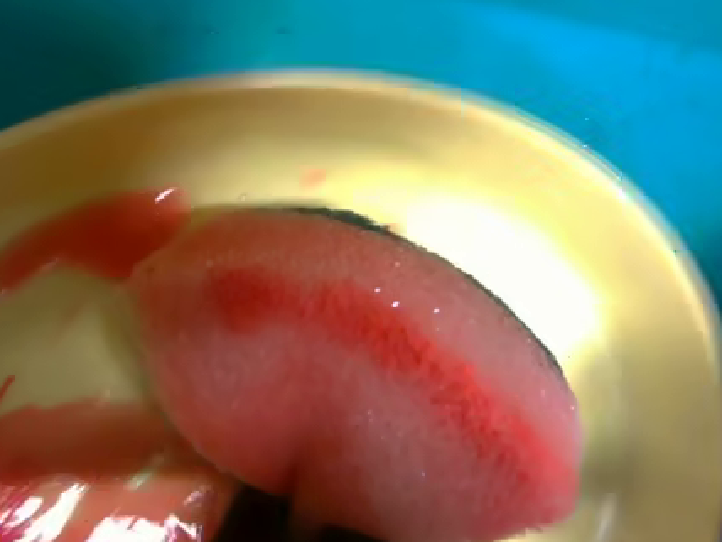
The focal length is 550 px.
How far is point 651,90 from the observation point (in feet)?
0.374

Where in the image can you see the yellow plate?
[518,233]

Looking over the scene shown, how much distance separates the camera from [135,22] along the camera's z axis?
3.01 inches

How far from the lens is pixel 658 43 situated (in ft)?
0.366

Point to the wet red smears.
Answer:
[80, 233]

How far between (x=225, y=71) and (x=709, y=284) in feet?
0.389

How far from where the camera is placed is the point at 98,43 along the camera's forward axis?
2.97 inches

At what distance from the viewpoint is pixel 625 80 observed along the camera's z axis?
0.111 metres

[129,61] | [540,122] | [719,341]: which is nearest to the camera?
[129,61]

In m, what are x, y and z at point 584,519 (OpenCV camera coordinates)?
(0.052, 0.058, 0.132)

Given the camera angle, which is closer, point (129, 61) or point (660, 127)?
point (129, 61)

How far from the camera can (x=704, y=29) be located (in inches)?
4.46

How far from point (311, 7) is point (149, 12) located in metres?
0.024

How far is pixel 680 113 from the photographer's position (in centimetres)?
11.8

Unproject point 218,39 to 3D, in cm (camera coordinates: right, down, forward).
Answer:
(-2.2, -3.5, 8.1)

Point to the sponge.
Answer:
(350,394)

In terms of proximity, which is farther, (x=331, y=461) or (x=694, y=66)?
(x=694, y=66)

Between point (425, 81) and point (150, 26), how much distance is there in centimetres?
4.5

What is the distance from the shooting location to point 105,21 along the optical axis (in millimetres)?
75
